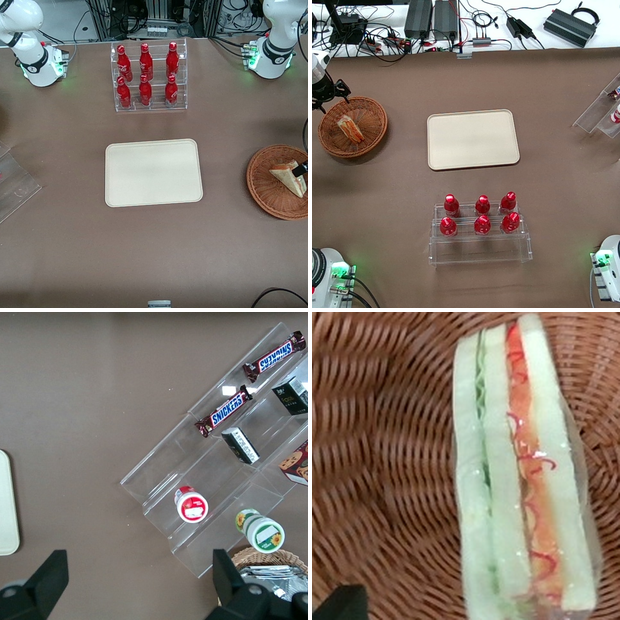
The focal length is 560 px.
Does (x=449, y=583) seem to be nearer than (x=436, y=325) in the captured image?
No

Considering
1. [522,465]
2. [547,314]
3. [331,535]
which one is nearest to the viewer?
[522,465]

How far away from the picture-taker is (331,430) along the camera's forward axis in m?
0.310

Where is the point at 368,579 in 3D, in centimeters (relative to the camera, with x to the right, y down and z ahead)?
(-5.1, 6.1, 32.9)

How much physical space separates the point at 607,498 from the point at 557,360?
3.31 inches

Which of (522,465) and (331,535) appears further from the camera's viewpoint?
(331,535)

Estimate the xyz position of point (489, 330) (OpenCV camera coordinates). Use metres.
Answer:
(0.012, -0.069, 0.283)

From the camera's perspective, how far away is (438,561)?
0.343m

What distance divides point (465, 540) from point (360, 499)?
119 mm

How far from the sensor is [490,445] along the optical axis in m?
0.245

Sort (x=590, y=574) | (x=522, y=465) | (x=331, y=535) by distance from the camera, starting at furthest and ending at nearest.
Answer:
(x=331, y=535) → (x=522, y=465) → (x=590, y=574)

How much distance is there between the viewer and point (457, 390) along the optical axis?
26.9 centimetres

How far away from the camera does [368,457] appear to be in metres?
0.334

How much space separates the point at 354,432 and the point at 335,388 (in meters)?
0.031

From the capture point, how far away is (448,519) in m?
0.336

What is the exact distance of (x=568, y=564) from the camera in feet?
0.702

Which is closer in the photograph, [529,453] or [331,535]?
[529,453]

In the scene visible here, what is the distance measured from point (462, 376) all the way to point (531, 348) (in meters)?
0.036

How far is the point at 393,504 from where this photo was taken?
340mm

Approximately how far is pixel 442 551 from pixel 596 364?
0.141 meters

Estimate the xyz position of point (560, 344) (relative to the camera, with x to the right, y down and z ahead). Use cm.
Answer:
(5.1, -6.6, 29.6)

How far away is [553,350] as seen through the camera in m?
0.296
